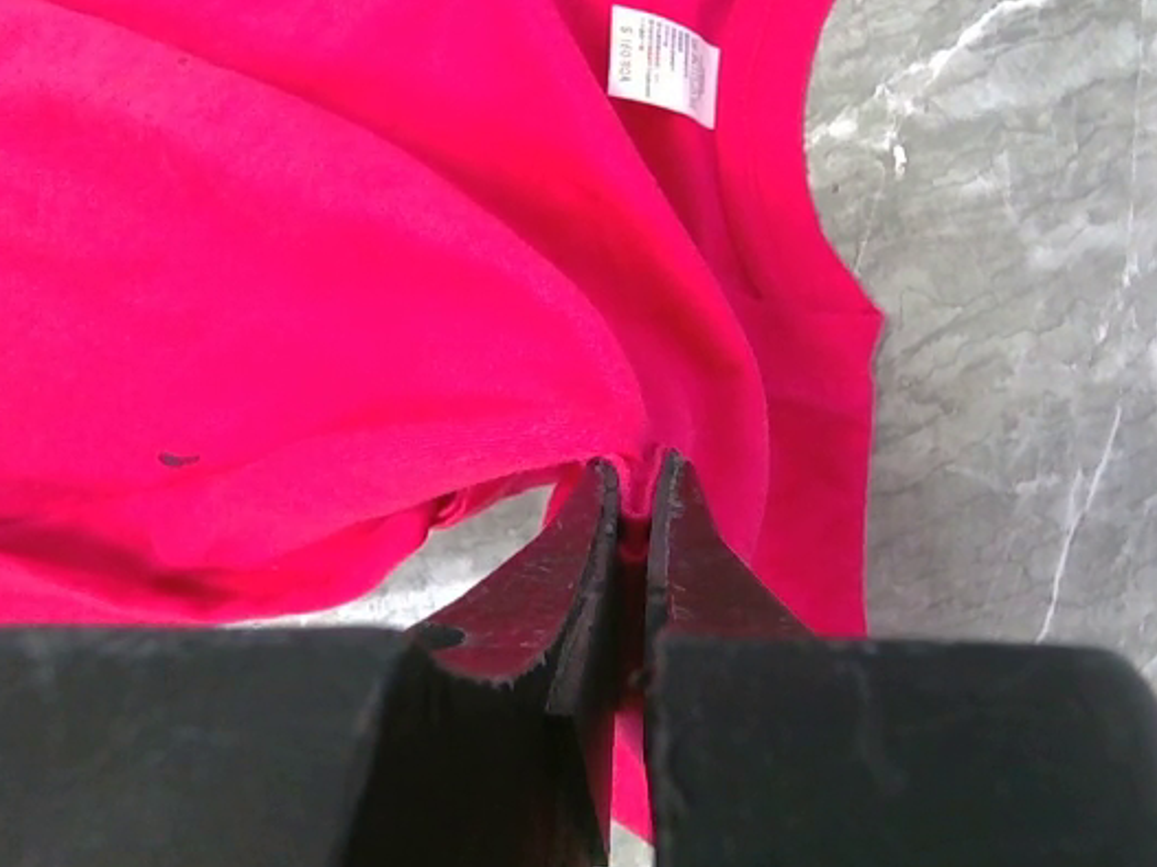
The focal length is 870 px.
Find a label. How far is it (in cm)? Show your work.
Pixel: (664, 64)
Edges: (611, 49), (716, 82)
Span in pixels = √((716 - 611)² + (82 - 49)²) = 110 px
True span ≈ 3.3 cm
Depth = focal length × true span / span in pixels = 870 × 3.3 / 110 = 26.1 cm
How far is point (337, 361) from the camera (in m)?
0.253
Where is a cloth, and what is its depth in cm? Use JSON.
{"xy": [328, 262], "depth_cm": 24.9}
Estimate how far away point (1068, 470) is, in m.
0.258
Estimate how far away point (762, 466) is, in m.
0.237
